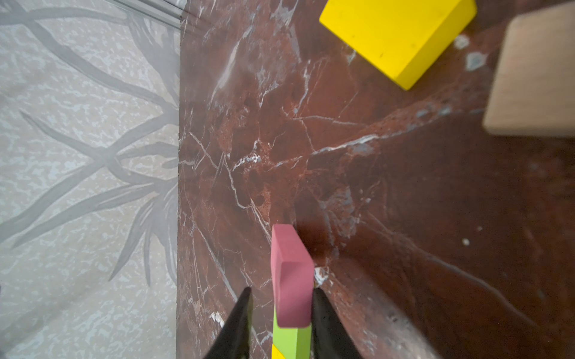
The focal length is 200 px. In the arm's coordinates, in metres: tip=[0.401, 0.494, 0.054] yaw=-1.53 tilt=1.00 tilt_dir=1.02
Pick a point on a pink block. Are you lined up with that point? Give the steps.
Pink block: pixel (291, 277)
Spot straight below the gripper: (282, 295)
Error right in the picture ≈ 0.009 m
Error up in the picture ≈ 0.012 m
Picture right, in the arm's axes = (cos(yaw), sin(yaw)) = (cos(-1.53), sin(-1.53)) = (0.041, -0.999)
Picture up, in the arm's axes = (-sin(yaw), cos(yaw)) = (0.999, 0.041)
Move = error right * picture right + error up * picture up = 0.009 * (0.041, -0.999) + 0.012 * (0.999, 0.041) = (0.012, -0.008) m
Target = tip + move = (0.401, 0.494) + (0.012, -0.008) = (0.413, 0.486) m
Distance to move = sqrt(0.012^2 + (-0.008)^2) = 0.014 m
Lined up (within 0.02 m)? 0.014 < 0.02, so yes
